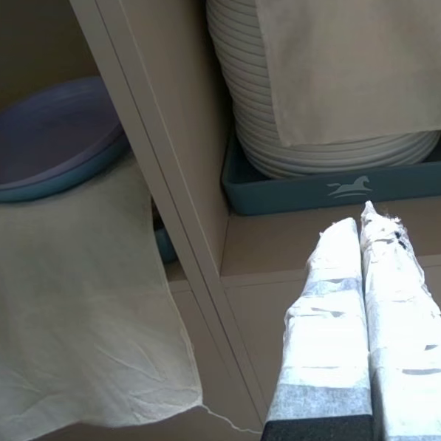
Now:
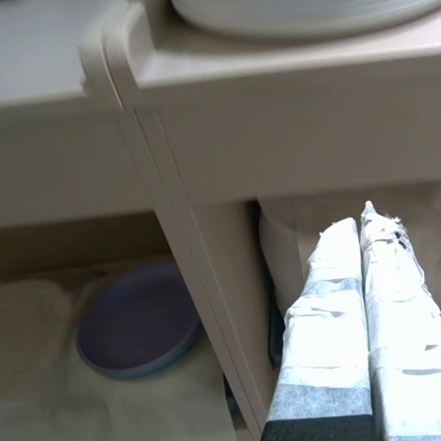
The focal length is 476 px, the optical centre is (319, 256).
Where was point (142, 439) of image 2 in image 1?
[35, 295]
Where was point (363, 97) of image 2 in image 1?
out of view
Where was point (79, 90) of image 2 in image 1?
out of view
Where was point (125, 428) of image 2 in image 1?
[10, 277]
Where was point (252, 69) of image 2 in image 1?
out of view
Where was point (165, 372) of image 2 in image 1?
[68, 195]
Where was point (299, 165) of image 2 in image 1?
out of view
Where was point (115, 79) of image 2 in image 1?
out of view
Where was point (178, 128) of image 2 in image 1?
out of view
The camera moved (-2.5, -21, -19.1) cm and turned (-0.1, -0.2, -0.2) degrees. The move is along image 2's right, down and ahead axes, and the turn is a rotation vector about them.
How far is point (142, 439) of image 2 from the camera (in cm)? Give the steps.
Match in image 1: (35, 295)
Lens distortion: small
Corrected for the turn = (35, 295) rotated by (0.1, 0.2, 0.2) degrees = (37, 293)
Parallax in y = 293 - 439 = -146 px
Pixels from centre = 293 - 256 = 37 px
Depth = (focal length * move down - pixels from centre * move ahead) / parallax = (476 * (-21) - 37 * (-19.1)) / (-146) = (-9996 - (-706.7)) / (-146) = -9289.3 / (-146) = 63.6 cm
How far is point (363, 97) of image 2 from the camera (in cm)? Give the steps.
Match in image 1: out of view, so can't triangulate
Depth ≈ 30.3 cm
